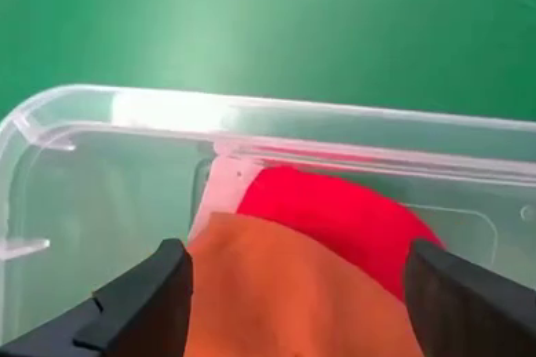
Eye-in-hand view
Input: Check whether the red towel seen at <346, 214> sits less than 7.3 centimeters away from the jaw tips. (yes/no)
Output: No
